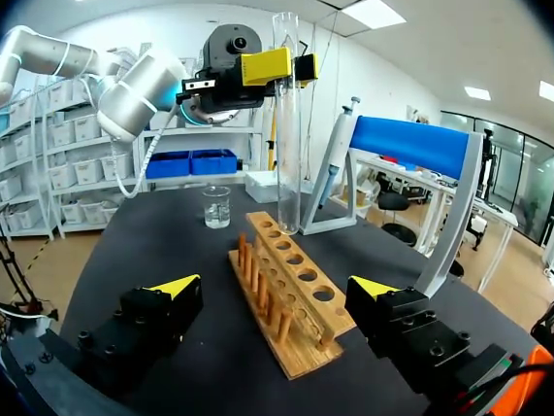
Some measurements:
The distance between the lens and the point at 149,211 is 50.1 centimeters.
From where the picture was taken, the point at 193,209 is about 53.8 centimeters away.
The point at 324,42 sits 216.3 centimeters from the camera.
